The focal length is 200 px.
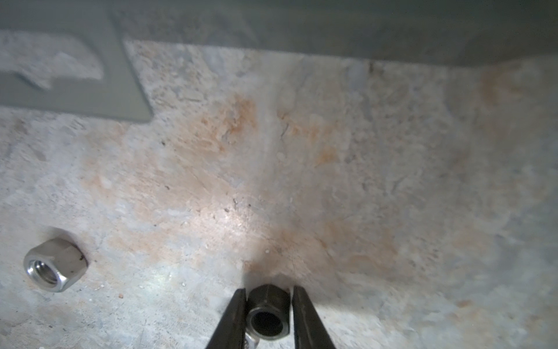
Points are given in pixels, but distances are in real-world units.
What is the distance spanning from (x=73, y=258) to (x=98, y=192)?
0.145 feet

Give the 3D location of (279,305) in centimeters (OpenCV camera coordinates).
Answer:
(0.4, 5.0, 8.9)

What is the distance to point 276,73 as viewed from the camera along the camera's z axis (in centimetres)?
6.6

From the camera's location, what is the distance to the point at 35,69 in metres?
0.080

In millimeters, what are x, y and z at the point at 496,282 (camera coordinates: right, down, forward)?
(91, 35, 78)

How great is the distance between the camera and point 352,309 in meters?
0.094

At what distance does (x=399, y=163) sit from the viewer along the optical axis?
0.227 feet

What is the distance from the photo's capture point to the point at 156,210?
9.3 centimetres

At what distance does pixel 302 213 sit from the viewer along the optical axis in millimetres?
82

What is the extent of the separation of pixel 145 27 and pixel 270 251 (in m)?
0.093

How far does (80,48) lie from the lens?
0.074 meters

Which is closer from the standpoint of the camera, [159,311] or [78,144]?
[78,144]

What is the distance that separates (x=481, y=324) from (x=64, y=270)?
0.203 m

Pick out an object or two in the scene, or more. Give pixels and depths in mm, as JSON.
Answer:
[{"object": "dark nut", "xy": [266, 314], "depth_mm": 94}]

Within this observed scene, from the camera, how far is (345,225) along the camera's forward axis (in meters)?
0.080

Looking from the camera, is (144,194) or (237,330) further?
(144,194)

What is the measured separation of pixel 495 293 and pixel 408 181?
0.196ft
